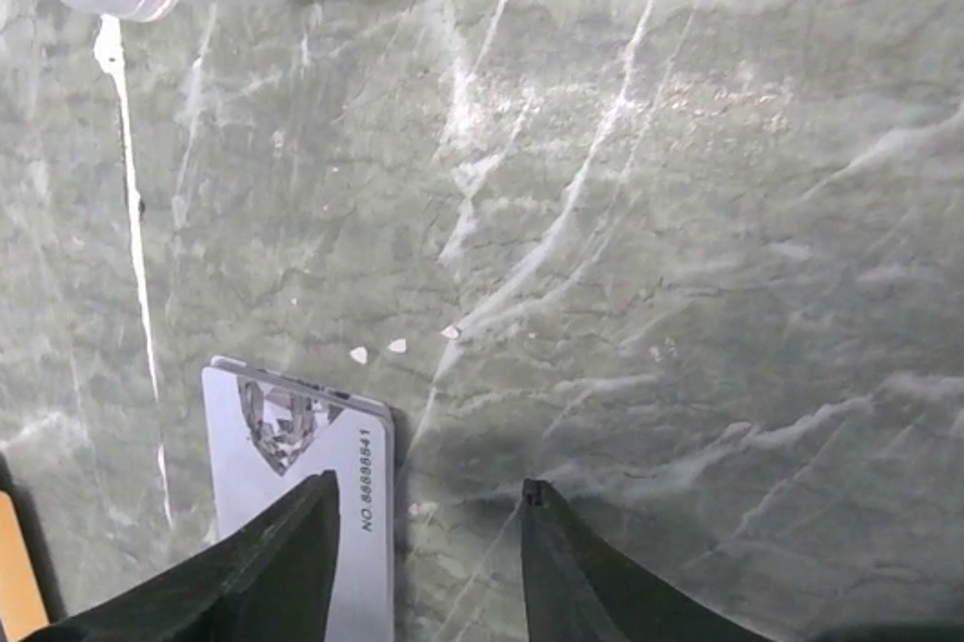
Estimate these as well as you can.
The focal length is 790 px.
**Please say distance from gripper finger tip until the pale silver card @ (295, 430). A rough figure will do.**
approx. 42 millimetres

